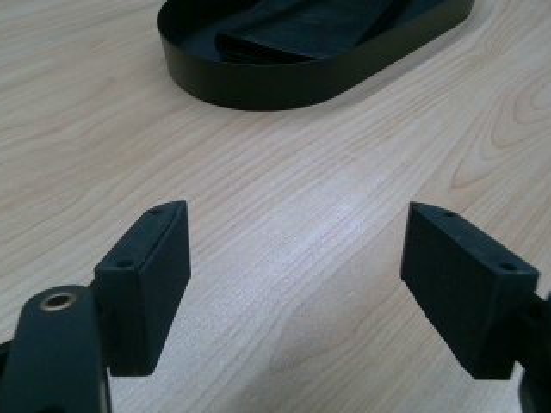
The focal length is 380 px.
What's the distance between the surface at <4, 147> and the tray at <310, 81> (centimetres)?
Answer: 18.8 centimeters
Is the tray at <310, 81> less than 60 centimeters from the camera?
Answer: Yep
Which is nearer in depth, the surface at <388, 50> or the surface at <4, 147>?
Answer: The surface at <4, 147>
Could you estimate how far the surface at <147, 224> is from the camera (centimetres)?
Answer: 8.5 centimeters
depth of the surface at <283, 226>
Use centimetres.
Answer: 17.8 centimeters
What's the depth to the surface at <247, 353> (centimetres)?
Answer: 13.8 centimeters
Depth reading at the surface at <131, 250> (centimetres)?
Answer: 7.3 centimeters
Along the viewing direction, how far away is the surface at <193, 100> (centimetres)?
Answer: 24.4 centimeters
